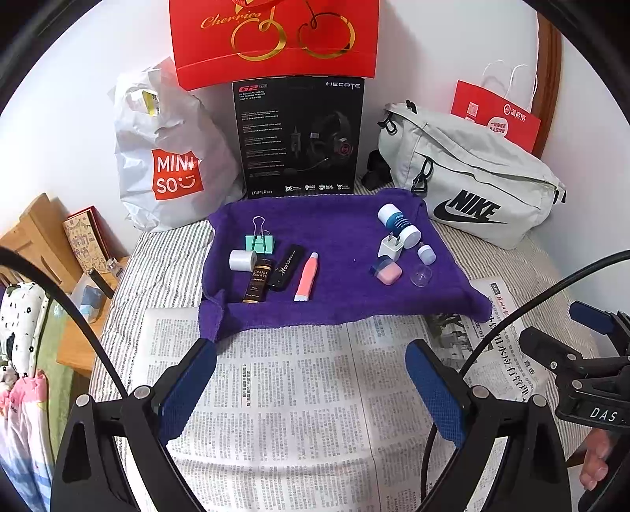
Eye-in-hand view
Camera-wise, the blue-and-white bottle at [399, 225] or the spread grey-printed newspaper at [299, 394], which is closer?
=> spread grey-printed newspaper
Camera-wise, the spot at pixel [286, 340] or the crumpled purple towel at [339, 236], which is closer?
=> spot at pixel [286, 340]
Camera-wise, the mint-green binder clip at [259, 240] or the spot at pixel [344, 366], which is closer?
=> spot at pixel [344, 366]
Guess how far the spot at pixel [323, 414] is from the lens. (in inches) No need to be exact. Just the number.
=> 8
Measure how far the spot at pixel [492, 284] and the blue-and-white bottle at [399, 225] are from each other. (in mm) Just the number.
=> 180
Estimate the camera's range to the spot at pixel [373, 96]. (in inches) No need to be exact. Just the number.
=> 15
